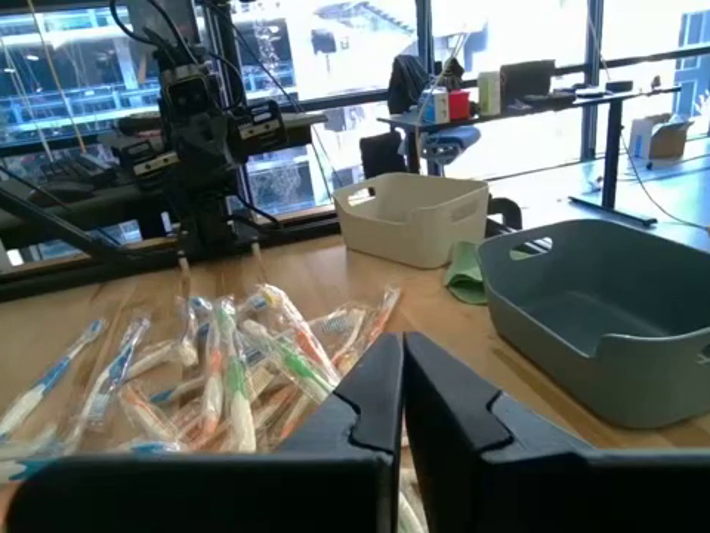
**Question:** What's the depth to point (x=17, y=31), in m? Return JSON.
**Answer:** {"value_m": 3.12}

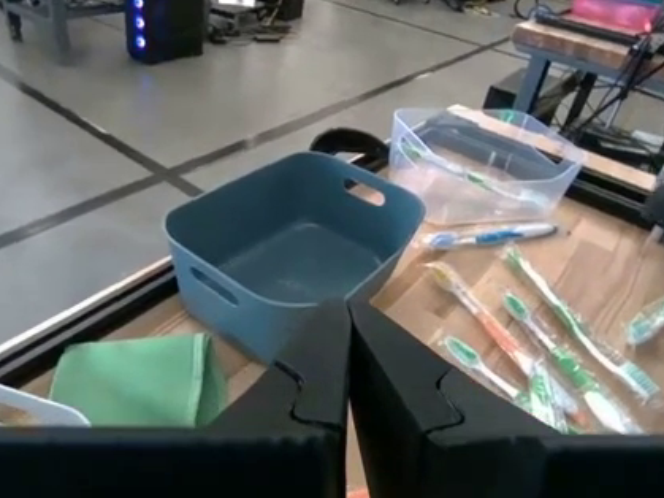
**Question:** What's the depth to point (x=343, y=135), in m? Return JSON.
**Answer:** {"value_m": 0.64}

